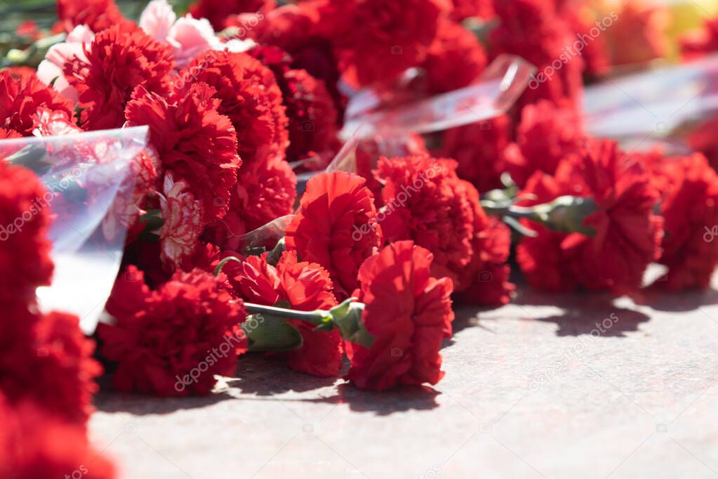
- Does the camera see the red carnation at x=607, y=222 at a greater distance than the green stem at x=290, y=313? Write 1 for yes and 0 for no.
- 1
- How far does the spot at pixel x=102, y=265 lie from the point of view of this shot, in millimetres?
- Around 482 mm.
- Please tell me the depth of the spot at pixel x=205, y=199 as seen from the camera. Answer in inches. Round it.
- Maybe 20 in.
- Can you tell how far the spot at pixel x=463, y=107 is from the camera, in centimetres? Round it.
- Its depth is about 76 cm.
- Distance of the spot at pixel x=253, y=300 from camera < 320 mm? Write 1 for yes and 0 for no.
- 0
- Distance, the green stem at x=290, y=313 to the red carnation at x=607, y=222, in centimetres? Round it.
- I get 21 cm.
